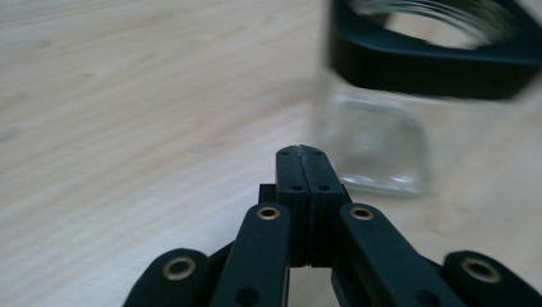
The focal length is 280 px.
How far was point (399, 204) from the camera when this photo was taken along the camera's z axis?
0.144 metres

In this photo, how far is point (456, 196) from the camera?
0.147 m

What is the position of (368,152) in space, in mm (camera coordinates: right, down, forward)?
(58, -1, 165)

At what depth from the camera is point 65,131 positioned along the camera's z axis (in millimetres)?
172

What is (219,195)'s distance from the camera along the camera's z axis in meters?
0.146

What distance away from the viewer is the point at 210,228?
13.4cm

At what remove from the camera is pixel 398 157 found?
0.163 m

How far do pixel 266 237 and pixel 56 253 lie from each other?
11.8 centimetres

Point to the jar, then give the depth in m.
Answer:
(376, 140), 0.172 m

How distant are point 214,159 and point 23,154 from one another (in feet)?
0.367

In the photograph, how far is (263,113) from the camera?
0.185 meters

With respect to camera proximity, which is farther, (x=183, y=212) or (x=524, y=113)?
(x=524, y=113)

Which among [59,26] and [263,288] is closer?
[263,288]

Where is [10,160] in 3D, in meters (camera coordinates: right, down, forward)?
(-0.150, 0.003, 0.157)

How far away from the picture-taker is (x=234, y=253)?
0.058 m

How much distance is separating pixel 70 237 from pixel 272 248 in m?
0.120

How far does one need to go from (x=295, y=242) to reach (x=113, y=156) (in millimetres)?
130
